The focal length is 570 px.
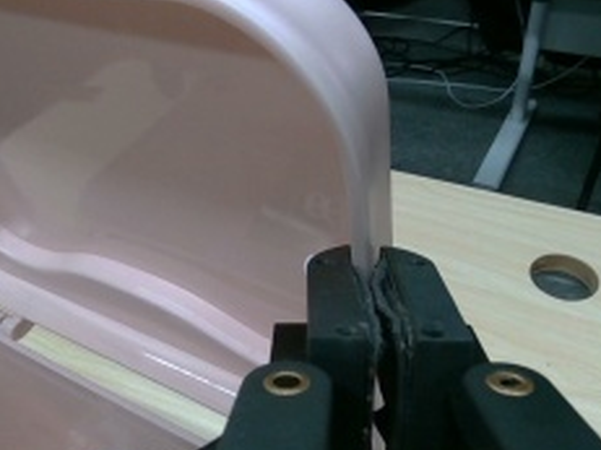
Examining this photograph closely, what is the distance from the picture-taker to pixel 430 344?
0.243ft

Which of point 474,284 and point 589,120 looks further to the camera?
point 589,120

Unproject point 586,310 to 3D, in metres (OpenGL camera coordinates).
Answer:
(0.203, -0.061, -0.391)

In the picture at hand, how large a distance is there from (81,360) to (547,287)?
341 mm

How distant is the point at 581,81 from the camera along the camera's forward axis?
185.9 centimetres

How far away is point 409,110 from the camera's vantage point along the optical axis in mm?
1827

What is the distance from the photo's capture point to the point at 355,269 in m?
0.10

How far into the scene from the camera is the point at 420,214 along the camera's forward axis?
486 millimetres

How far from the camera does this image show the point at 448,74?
78.72 inches

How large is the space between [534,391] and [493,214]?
1.430ft

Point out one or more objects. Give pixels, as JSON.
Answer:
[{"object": "lid", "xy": [92, 165]}]

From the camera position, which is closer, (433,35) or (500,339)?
(500,339)

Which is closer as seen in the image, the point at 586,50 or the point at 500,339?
the point at 500,339

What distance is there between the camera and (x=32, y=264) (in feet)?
0.77

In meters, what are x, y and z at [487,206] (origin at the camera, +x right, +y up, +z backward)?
(0.163, 0.015, -0.487)

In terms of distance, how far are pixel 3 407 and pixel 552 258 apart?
38.6cm

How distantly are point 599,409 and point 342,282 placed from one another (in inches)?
12.38

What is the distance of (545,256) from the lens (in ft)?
1.43
